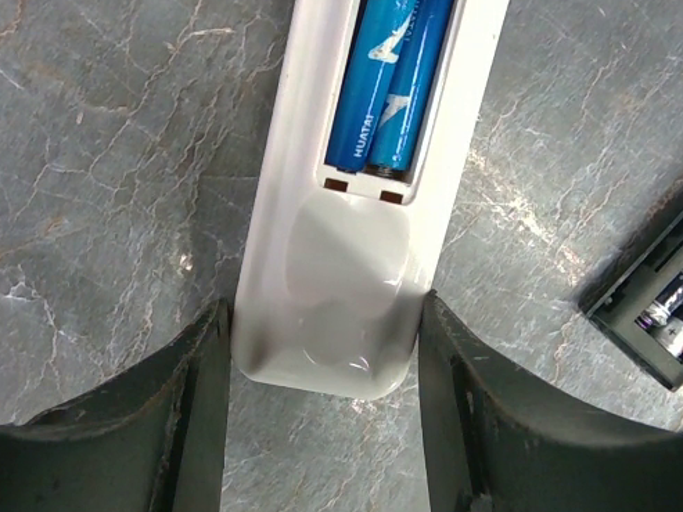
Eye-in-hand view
Judging from the image, how far is the spot at x=586, y=406 from the spot at x=636, y=256? (Unit: inches) Answer in JSON. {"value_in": 3.8}
Next, the distance between the spot at x=610, y=28 and the spot at x=629, y=339. (Unit: inches) Answer in JSON. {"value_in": 3.4}
Depth check: which is nearer the camera, the spot at x=610, y=28 or the spot at x=387, y=24? Answer in JSON. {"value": "spot at x=387, y=24"}
